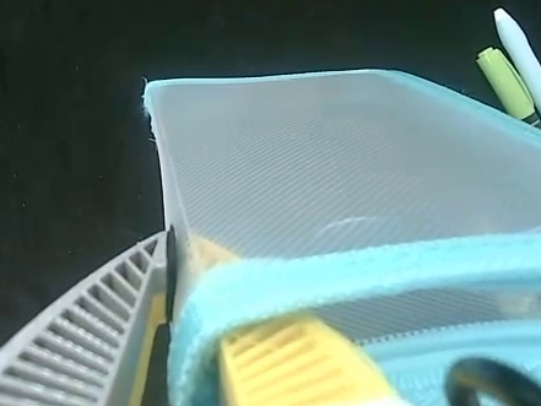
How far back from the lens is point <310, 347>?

Its depth is about 93 mm.

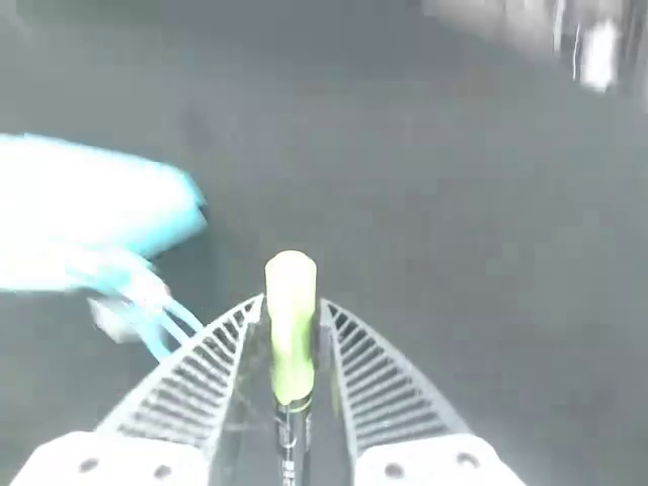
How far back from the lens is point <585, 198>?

Its depth is about 365 mm.

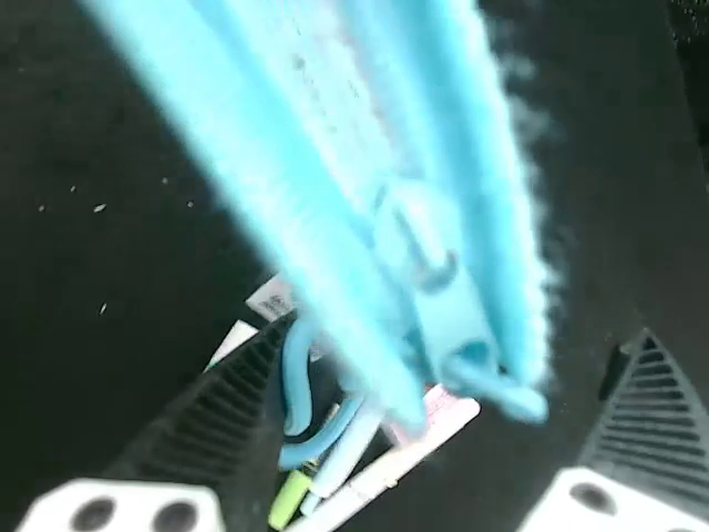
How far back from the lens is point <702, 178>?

Its depth is about 372 mm.

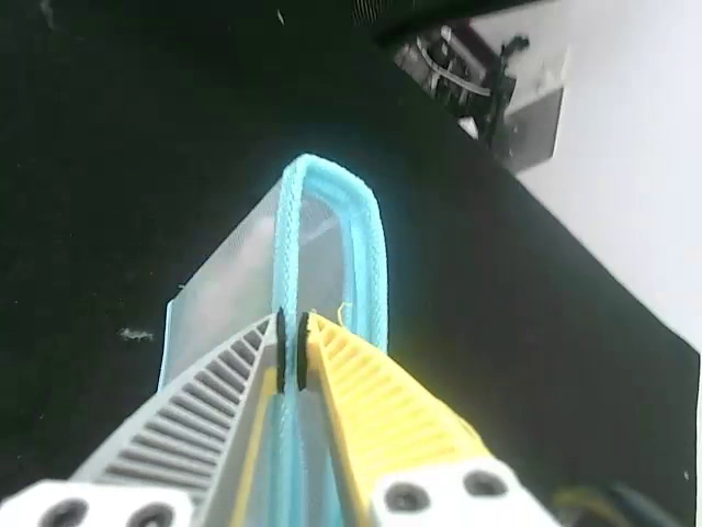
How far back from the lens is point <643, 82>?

Its depth is about 1038 mm.

